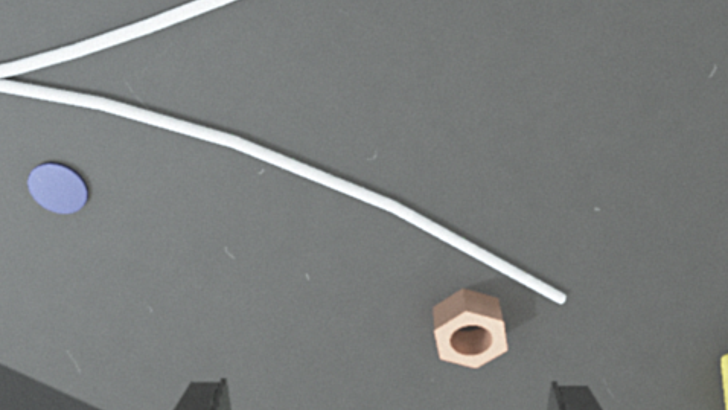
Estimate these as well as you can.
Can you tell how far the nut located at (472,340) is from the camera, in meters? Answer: around 0.269 meters
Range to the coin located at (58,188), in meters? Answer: around 0.241 meters
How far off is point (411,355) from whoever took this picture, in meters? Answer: around 0.282 meters
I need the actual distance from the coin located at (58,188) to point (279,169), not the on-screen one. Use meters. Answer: around 0.079 meters
